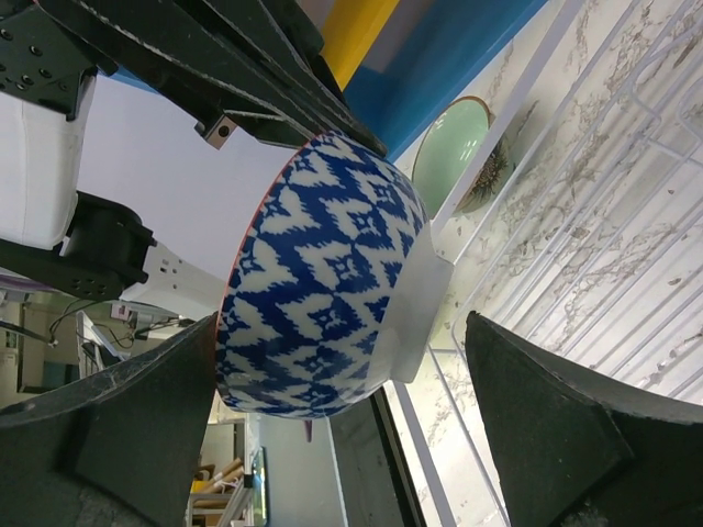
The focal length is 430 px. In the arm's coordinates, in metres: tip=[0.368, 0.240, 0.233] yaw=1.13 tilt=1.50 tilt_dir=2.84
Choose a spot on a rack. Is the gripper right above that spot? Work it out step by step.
Rack: pixel (621, 273)
Where the gripper would land: (695, 398)
Offset right in the picture ≈ -0.011 m
Offset up in the picture ≈ 0.087 m
Picture right, in the arm's axes = (cos(yaw), sin(yaw)) = (cos(1.13), sin(1.13)) = (0.427, 0.904)
Picture up, in the arm's axes = (-sin(yaw), cos(yaw)) = (-0.904, 0.427)
Move = offset right · picture right + offset up · picture up = -0.011 · (0.427, 0.904) + 0.087 · (-0.904, 0.427) = (-0.083, 0.027) m
Goal = tip + move = (0.368, 0.240) + (-0.083, 0.027) = (0.285, 0.267) m
Distance to move = √((-0.083)² + 0.027²) = 0.087 m
Lined up (within 0.02 m)? 0.087 ≥ 0.02, so no
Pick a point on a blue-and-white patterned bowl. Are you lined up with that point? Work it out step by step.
Blue-and-white patterned bowl: pixel (341, 279)
Where the gripper would land: (695, 398)
Offset right in the picture ≈ 0.028 m (as if seen from straight overhead; perspective puts the point's pixel left of the landing spot)
Offset up in the picture ≈ 0.000 m
Picture right, in the arm's axes = (cos(yaw), sin(yaw)) = (cos(1.13), sin(1.13)) = (0.427, 0.904)
Picture up, in the arm's axes = (-sin(yaw), cos(yaw)) = (-0.904, 0.427)
Move = offset right · picture right + offset up · picture up = 0.028 · (0.427, 0.904) + 0.000 · (-0.904, 0.427) = (0.012, 0.025) m
Goal = tip + move = (0.368, 0.240) + (0.012, 0.025) = (0.380, 0.265) m
Distance to move = √(0.012² + 0.025²) = 0.028 m
Lined up (within 0.02 m)? 0.028 ≥ 0.02, so no
